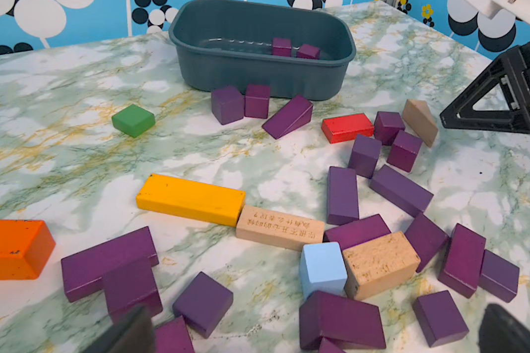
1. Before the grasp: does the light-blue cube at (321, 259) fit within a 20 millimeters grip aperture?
No
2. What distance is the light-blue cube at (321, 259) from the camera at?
10.2 inches
